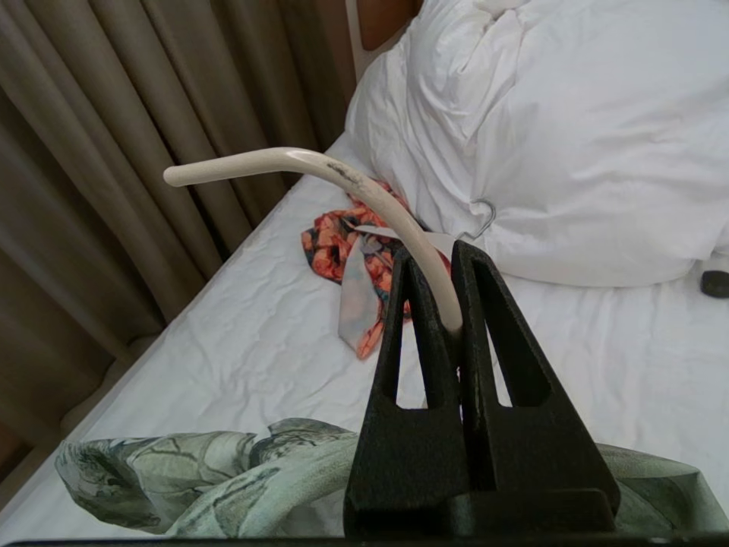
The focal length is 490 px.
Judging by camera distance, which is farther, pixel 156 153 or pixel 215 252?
pixel 215 252

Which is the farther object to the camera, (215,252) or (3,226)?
(215,252)

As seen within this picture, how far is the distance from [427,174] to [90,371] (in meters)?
1.447

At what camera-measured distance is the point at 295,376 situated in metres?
0.928

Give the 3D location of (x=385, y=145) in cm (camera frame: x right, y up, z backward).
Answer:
(5.2, 30.5, -116.3)

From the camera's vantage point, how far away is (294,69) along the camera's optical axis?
6.478ft

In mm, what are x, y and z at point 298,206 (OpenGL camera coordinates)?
(-165, 172, -1271)

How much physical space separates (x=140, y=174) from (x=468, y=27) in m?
1.168

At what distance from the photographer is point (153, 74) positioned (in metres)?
1.545

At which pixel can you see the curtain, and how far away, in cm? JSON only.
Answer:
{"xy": [70, 151], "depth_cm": 145.9}

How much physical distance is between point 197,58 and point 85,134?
0.474 metres

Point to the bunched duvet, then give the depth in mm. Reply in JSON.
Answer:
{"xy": [601, 136], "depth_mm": 807}

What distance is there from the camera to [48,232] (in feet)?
5.146

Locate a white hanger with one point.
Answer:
(443, 235)

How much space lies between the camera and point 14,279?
5.032 ft

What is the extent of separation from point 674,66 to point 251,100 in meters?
1.524

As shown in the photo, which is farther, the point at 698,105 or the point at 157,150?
the point at 157,150

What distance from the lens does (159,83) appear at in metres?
1.565

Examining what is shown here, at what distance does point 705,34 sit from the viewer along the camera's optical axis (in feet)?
2.628

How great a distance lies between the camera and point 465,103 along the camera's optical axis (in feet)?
3.010

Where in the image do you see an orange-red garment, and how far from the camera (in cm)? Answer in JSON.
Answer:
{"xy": [344, 250], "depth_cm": 108.1}
